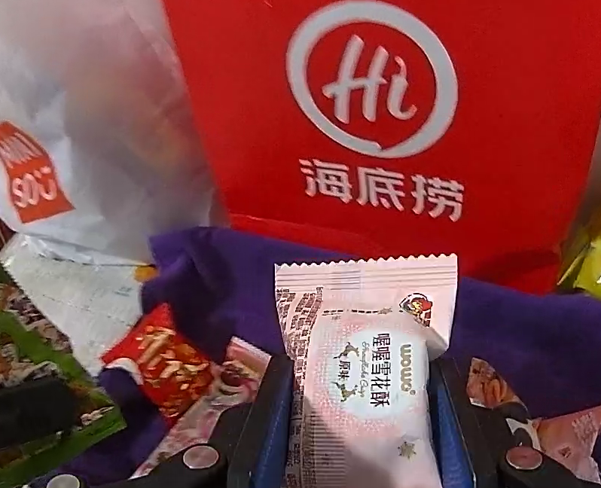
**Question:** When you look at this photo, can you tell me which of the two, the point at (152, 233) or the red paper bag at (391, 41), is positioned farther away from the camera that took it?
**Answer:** the point at (152, 233)

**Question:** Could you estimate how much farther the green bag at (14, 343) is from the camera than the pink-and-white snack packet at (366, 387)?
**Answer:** 35 millimeters

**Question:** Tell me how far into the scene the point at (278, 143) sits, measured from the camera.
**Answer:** 263 millimeters

